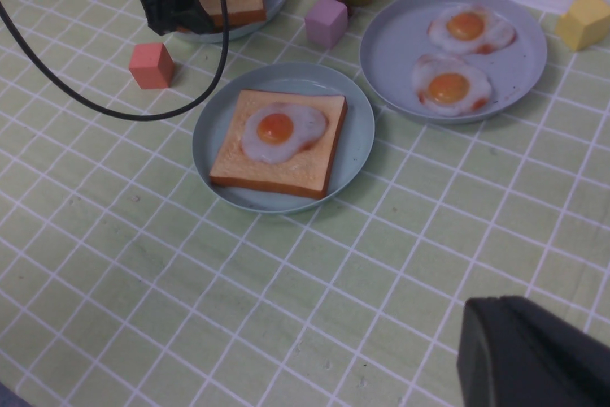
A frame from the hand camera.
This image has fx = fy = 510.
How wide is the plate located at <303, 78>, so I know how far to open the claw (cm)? roughly 18.4 cm
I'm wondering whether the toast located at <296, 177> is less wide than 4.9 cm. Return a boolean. false
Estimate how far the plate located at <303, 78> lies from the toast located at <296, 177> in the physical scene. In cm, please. roughly 13.7 cm
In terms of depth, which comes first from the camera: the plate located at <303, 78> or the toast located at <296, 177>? the toast
